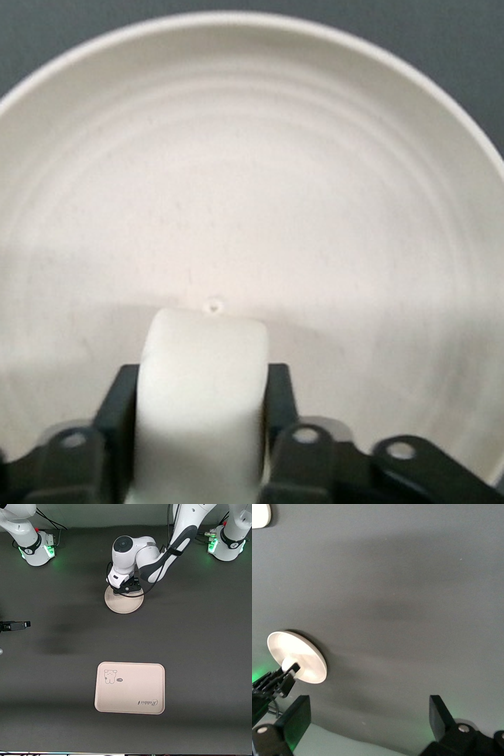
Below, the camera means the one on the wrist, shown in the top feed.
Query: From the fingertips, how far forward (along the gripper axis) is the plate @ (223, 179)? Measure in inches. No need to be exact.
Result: About 1 in.
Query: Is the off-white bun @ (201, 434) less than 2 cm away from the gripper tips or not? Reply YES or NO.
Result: NO
